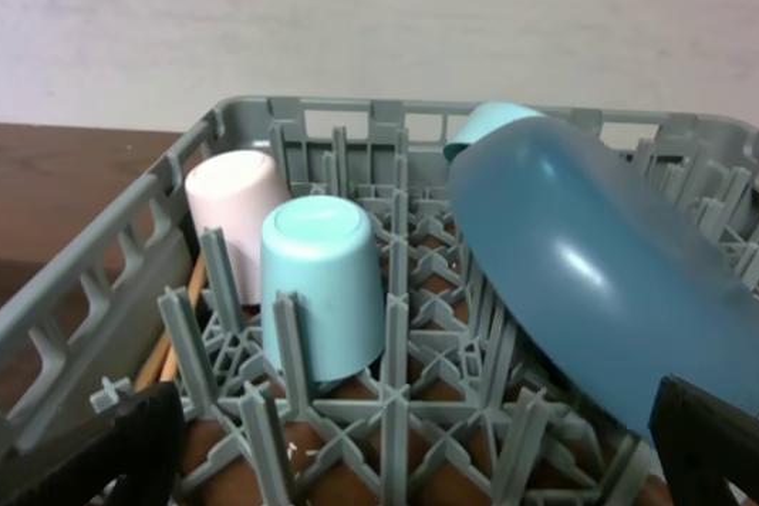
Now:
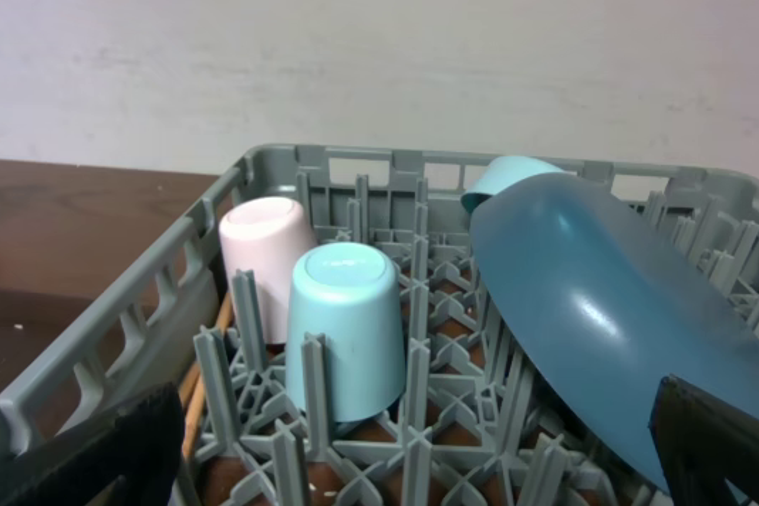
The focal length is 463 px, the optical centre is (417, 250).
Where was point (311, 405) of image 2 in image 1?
[288, 365]
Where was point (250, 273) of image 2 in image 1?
[219, 231]
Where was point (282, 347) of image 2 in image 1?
[258, 307]
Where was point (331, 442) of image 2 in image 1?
[311, 402]
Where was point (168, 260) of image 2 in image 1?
[130, 220]
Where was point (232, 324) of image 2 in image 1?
[207, 285]
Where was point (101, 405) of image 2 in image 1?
[65, 372]
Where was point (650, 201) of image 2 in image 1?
[639, 149]
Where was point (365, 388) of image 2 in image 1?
[344, 347]
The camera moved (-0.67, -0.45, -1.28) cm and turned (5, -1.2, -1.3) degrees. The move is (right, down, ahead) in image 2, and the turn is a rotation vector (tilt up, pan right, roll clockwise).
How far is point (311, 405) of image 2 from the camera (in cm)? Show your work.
Match in image 1: (288, 365)
Lens distortion: small
Without the rotation = (288, 365) rotated by (-5, 1.2, 1.3) degrees = (292, 405)
Shift in x = 292 - 311 = -19 px
Pixels from centre = 292 - 417 = -125 px
Depth = (focal length * move right - pixels from centre * move ahead) / shift = (463 * (-0.67) - (-125) * (-1.28)) / (-19) = (-310.21 - 160) / (-19) = -470.21 / (-19) = 24.7 cm
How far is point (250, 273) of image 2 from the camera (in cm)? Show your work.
Match in image 1: (219, 231)
Lens distortion: small
Without the rotation = (219, 231) rotated by (-5, 1.2, 1.3) degrees = (230, 267)
Shift in x = 230 - 250 = -20 px
Pixels from centre = 230 - 417 = -187 px
Depth = (focal length * move right - pixels from centre * move ahead) / shift = (463 * (-0.67) - (-187) * (-1.28)) / (-20) = (-310.21 - 239.36) / (-20) = -549.57 / (-20) = 27.5 cm
